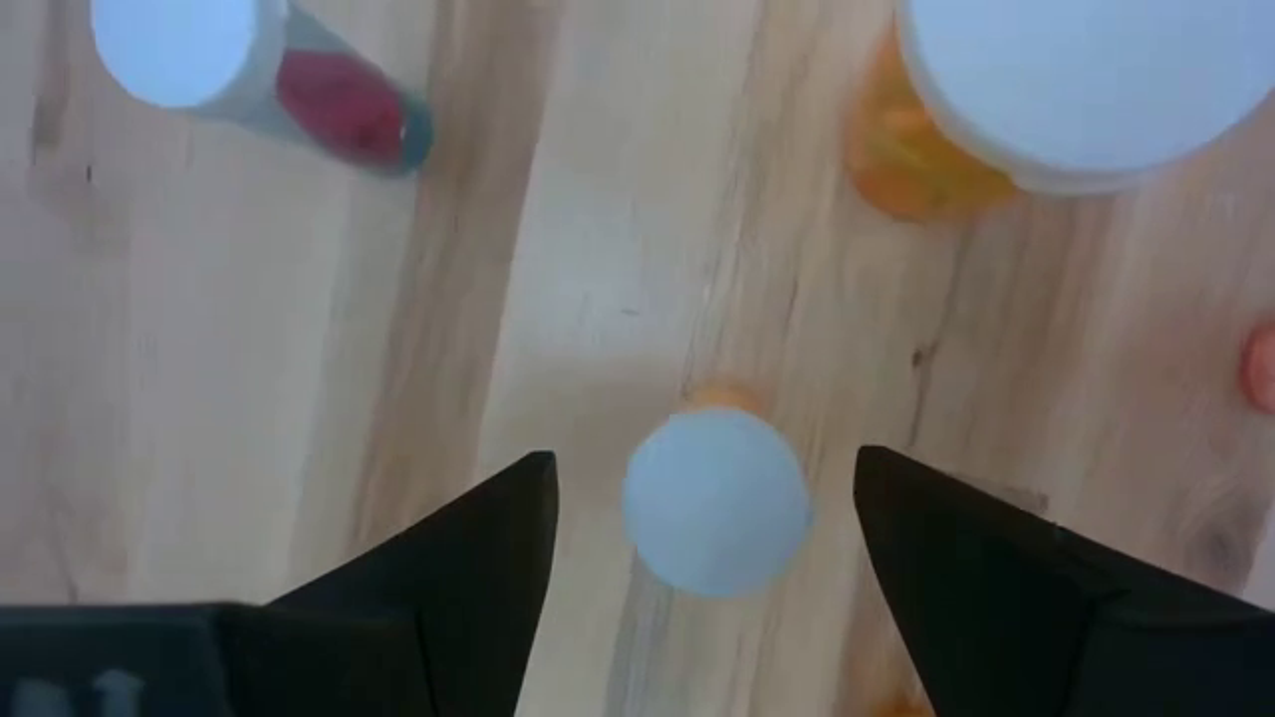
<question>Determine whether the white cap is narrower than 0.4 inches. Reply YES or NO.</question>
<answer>NO</answer>
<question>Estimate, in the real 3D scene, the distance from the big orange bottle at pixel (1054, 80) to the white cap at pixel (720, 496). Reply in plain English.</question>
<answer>Between the big orange bottle and the white cap, the distance is 2.6 inches.</answer>
